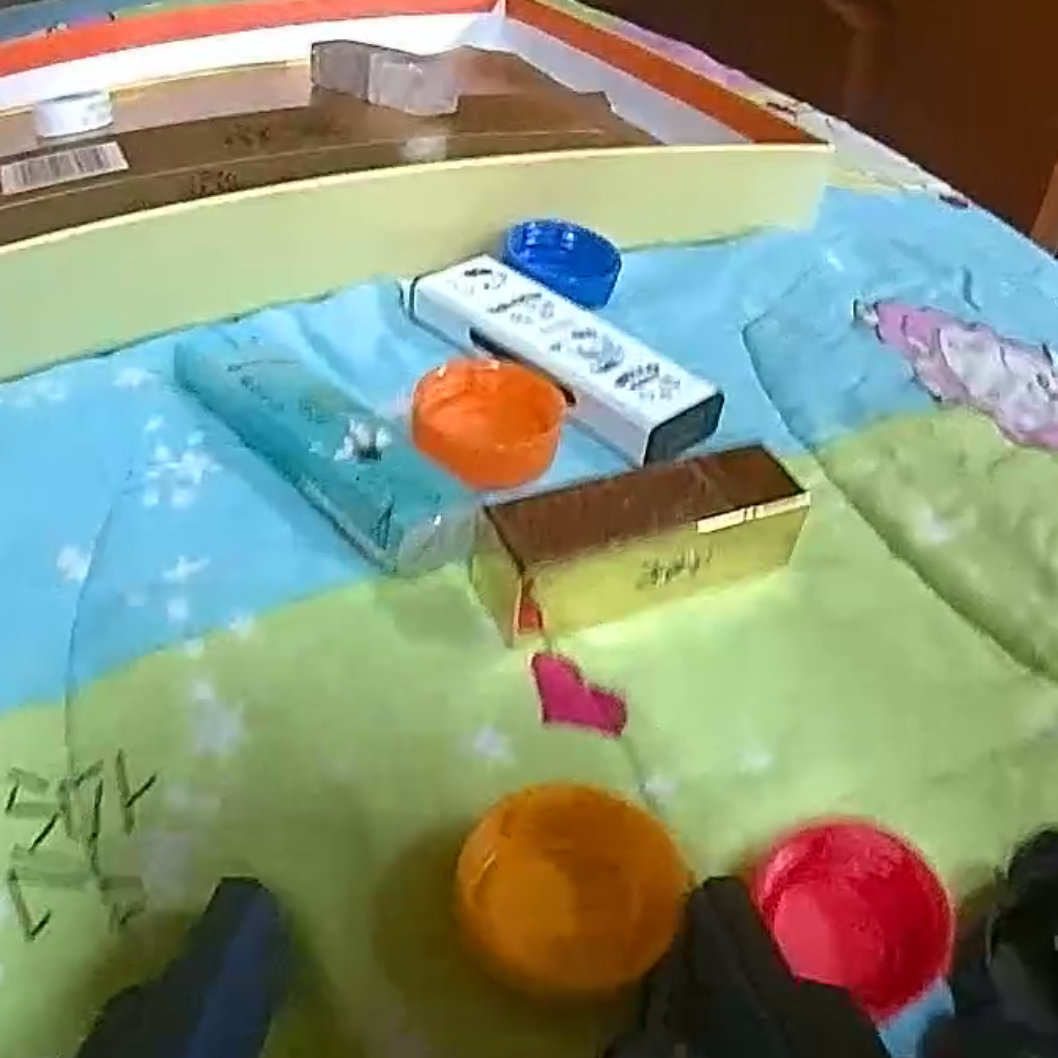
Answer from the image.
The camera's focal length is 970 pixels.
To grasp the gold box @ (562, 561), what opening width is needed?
2.3 cm
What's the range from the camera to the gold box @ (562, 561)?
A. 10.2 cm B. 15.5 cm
B. 15.5 cm
